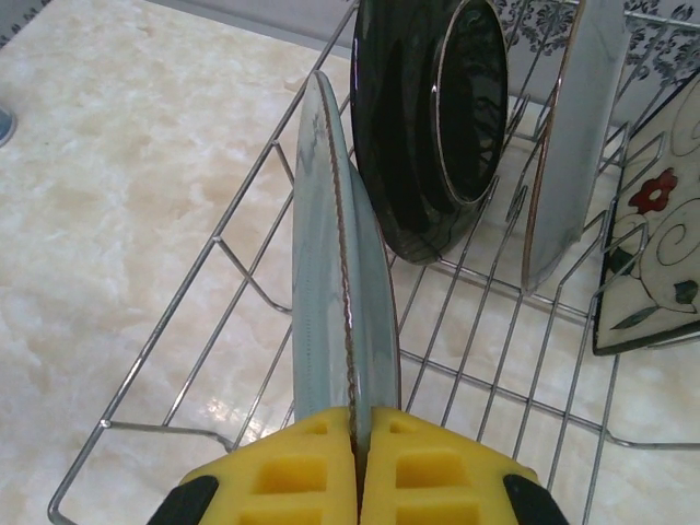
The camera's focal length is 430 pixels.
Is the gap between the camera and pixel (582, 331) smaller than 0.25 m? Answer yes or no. No
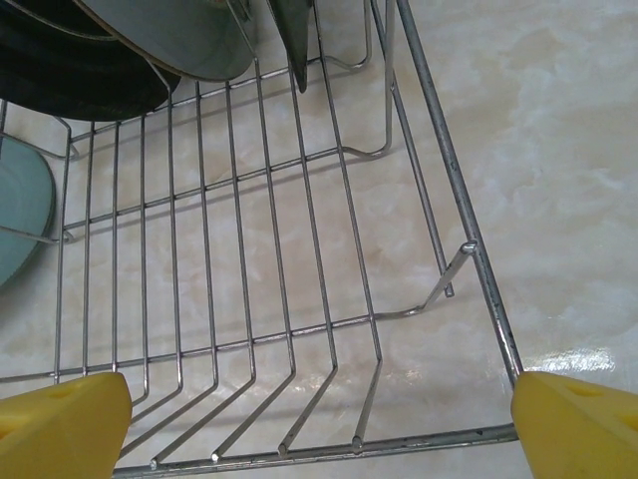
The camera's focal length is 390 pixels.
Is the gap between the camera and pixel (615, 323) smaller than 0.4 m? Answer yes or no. Yes
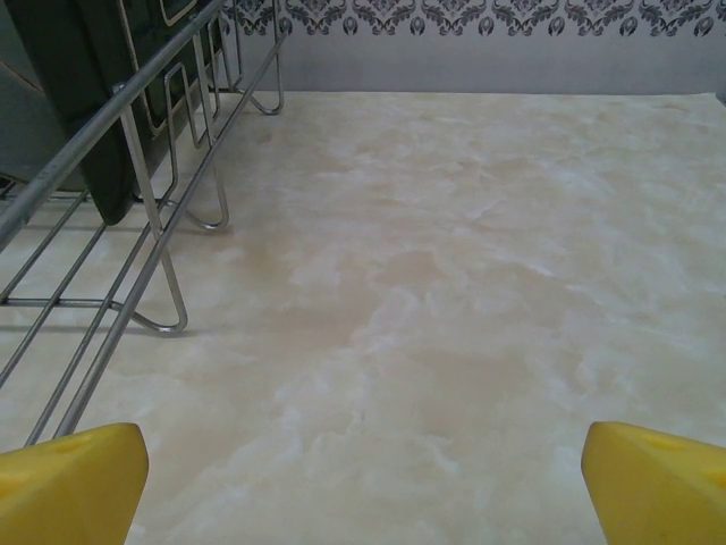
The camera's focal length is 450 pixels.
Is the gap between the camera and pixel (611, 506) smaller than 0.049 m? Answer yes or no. No
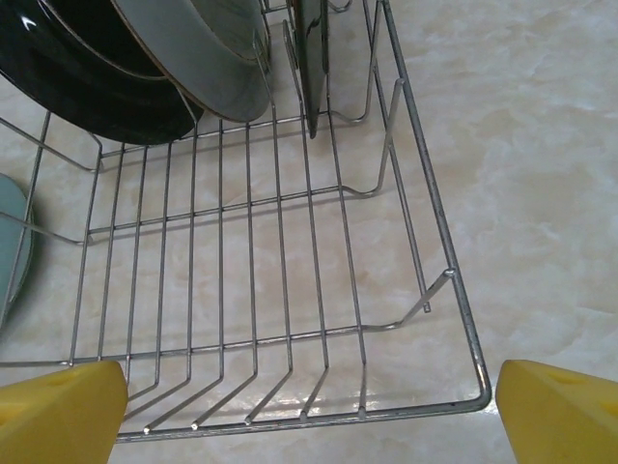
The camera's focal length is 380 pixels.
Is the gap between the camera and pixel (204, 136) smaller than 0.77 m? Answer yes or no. Yes
